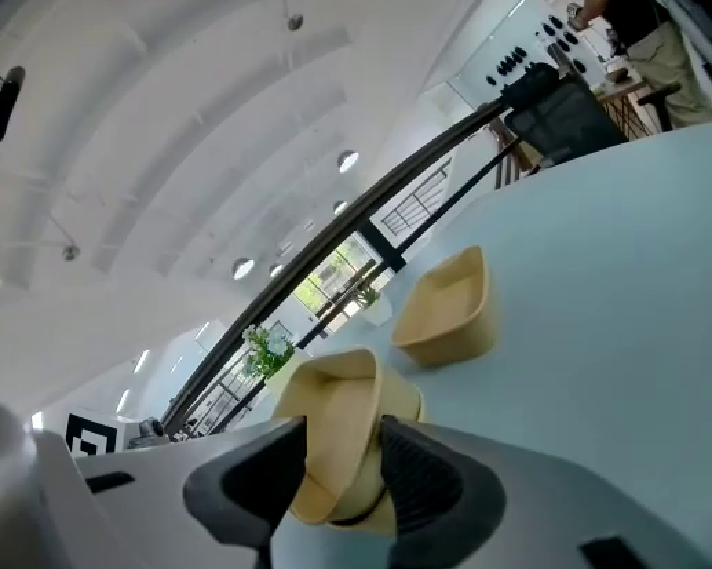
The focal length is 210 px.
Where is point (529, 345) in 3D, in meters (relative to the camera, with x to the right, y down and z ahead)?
(0.145, 0.045, 0.141)

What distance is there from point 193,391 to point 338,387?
0.874 meters

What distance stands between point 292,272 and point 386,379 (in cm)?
63.8

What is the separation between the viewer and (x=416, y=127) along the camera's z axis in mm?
3615

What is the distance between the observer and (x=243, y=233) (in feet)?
15.737

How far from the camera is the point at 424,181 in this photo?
180.56 inches

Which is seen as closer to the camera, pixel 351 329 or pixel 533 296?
pixel 533 296

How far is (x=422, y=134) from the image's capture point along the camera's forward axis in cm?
367.6

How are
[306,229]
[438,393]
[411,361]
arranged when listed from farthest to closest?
[306,229], [411,361], [438,393]

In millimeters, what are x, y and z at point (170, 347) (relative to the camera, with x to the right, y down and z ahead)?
(-4729, 1461, 3989)

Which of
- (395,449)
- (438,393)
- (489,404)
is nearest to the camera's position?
(395,449)

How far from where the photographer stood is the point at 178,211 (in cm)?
288.0

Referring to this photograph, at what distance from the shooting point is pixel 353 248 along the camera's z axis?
23.559 ft

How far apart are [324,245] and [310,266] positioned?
0.280 feet

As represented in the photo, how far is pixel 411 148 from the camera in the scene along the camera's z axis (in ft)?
13.640

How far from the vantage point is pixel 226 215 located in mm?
3966

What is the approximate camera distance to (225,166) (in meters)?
3.109

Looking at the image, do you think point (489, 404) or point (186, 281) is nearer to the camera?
point (489, 404)

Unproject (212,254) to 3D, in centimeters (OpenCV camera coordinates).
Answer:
(-335.3, -80.5, 432.8)

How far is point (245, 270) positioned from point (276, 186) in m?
2.184

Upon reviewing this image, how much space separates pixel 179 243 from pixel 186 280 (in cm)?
110.5

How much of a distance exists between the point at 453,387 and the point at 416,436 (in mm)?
122
